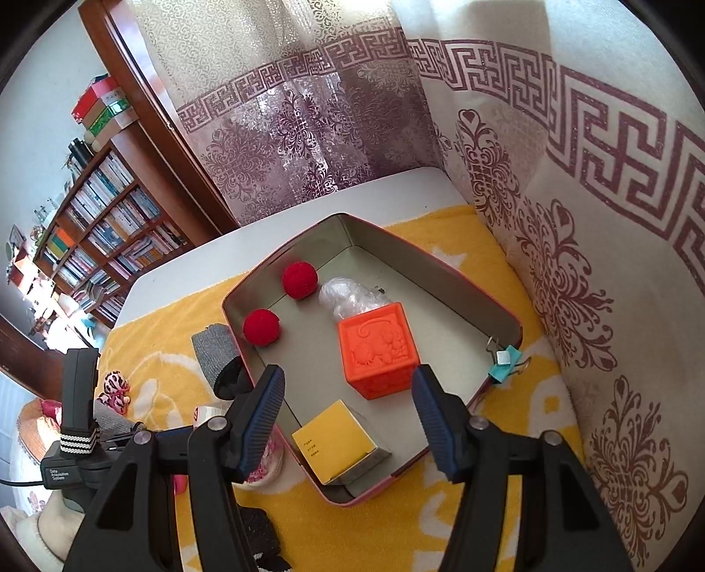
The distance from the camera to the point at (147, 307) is 18 inches.
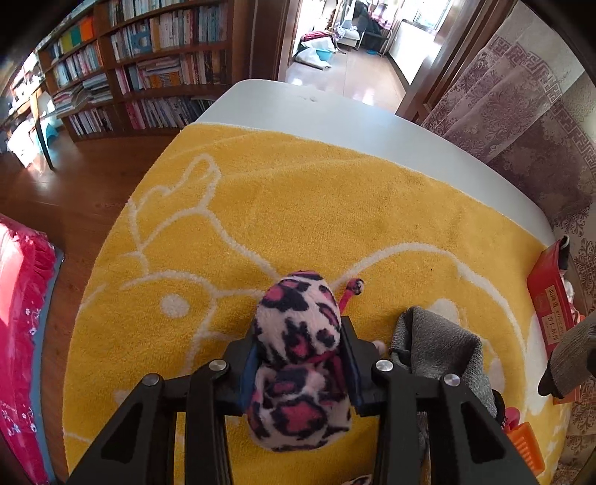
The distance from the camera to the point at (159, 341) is 5 inches.
